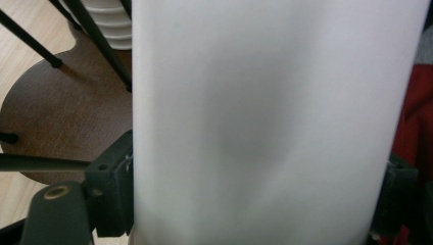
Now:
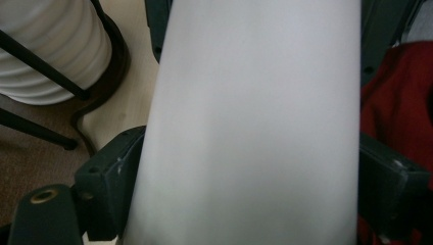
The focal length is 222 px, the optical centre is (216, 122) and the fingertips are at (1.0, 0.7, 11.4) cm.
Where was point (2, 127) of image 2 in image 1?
[81, 61]
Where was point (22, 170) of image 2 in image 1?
[91, 100]
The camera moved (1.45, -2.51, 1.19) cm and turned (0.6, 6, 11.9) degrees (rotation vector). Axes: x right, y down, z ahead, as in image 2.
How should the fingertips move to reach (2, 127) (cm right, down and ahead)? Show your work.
Same point in image 1: (81, 61)
Lens distortion: small
Corrected for the turn = (81, 61) rotated by (-0.6, -6, -11.9) degrees = (37, 93)
Parallax in x = 37 − 2 = 35 px
Pixels from centre = 37 − 216 = -179 px
Depth = (focal length × move right − pixels from centre × move ahead) / parallax = (222 × 1.45 − (-179) × 1.19) / 35 = (321.9 − (-213.01)) / 35 = 534.91 / 35 = 15.3 cm
Right of the camera ≈ -14.9 cm
Down from the camera ≈ 0.3 cm
From the fingertips = (right, down, depth) − fingertips = (-14.9, 0.3, 15.3) − (1.0, 0.7, 11.4) = (-15.9, -0.4, 3.9) cm
Would the fingertips close on that exact spot? no
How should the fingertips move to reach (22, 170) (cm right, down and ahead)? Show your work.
Same point in image 1: (91, 100)
Lens distortion: small
Corrected for the turn = (91, 100) rotated by (-0.6, -6, -11.9) degrees = (57, 131)
Parallax in y = 131 − 170 = -39 px
Pixels from centre = 131 − 122 = 9 px
Depth = (focal length × move down − pixels from centre × move ahead) / parallax = (222 × (-2.51) − 9 × 1.19) / (-39) = (-557.22 − 10.71) / (-39) = -567.93 / (-39) = 14.6 cm
Right of the camera = (x − centre x) × depth / focal length = (22 − 216) × 14.6 / 222 = -12.8 cm
Down from the camera = (y − centre y) × depth / focal length = (170 − 122) × 14.6 / 222 = 3.2 cm
From the fingertips = (right, down, depth) − fingertips = (-12.8, 3.2, 14.6) − (1.0, 0.7, 11.4) = (-13.8, 2.5, 3.2) cm
Would the fingertips close on that exact spot? no
